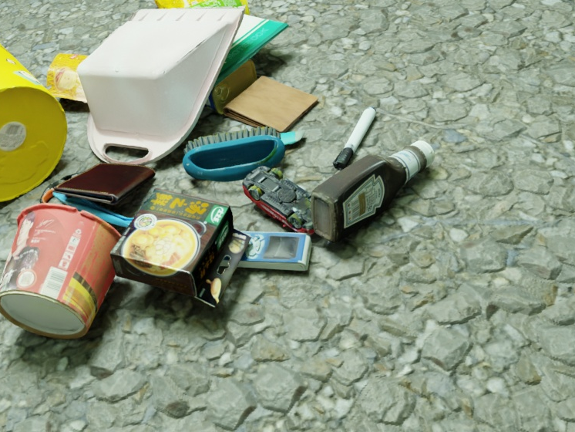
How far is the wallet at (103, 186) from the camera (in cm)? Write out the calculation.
Opposite edges: (53, 189), (154, 171)
Real size: about 14.0 cm
Apparent size = sqrt((154 - 53)^2 + (189 - 171)^2) = 103 px
Focal length: about 710 px
Distance from the camera = focal length * real size / apparent size = 710 * 14.0 / 103 = 96.5 cm
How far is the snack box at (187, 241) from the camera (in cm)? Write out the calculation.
Opposite edges: (125, 230), (237, 266)
Real size: about 13.7 cm
Apparent size = sqrt((237 - 125)^2 + (266 - 230)^2) = 118 px
Distance from the camera = focal length * real size / apparent size = 710 * 13.7 / 118 = 82.4 cm
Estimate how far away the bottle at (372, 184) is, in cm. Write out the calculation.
Opposite edges: (312, 224), (431, 145)
Real size: about 17.6 cm
Apparent size = sqrt((431 - 312)^2 + (224 - 145)^2) = 143 px
Distance from the camera = focal length * real size / apparent size = 710 * 17.6 / 143 = 87.4 cm
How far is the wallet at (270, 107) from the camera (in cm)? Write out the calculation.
Opposite edges: (223, 113), (317, 98)
Real size: about 14.6 cm
Apparent size = sqrt((317 - 223)^2 + (113 - 98)^2) = 95 px
Distance from the camera = focal length * real size / apparent size = 710 * 14.6 / 95 = 109.1 cm
